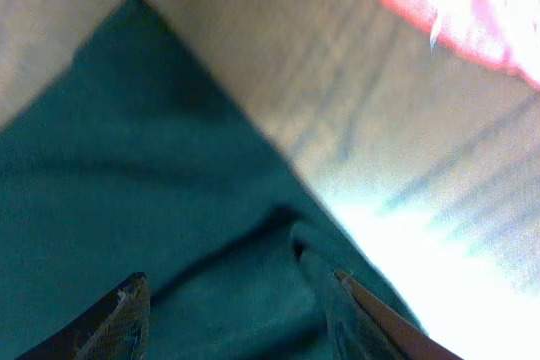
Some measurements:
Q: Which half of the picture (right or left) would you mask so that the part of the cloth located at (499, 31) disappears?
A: right
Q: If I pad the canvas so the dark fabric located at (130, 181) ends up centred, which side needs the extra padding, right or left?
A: left
